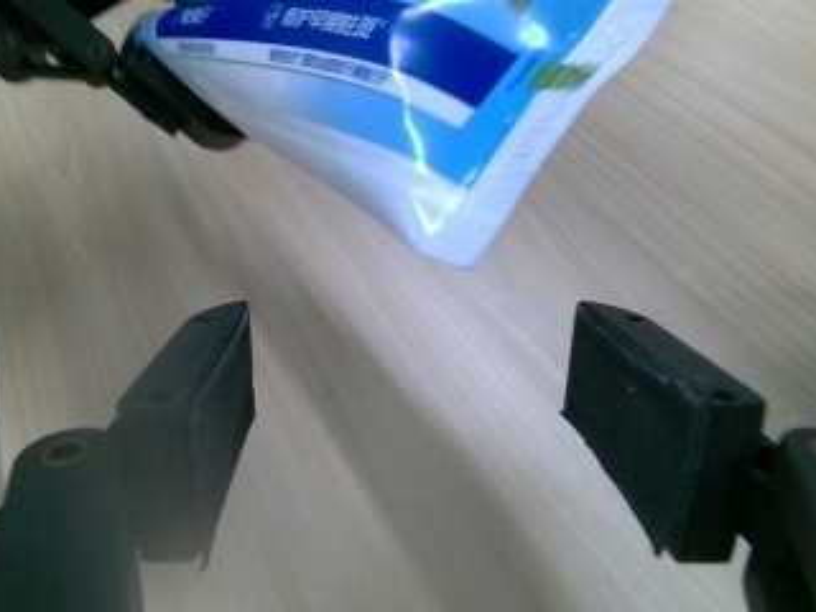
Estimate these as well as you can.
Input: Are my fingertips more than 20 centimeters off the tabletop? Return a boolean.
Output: False.
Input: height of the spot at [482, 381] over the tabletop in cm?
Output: Approximately 0.0 centimeters.
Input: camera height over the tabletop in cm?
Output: Approximately 20.8 centimeters.
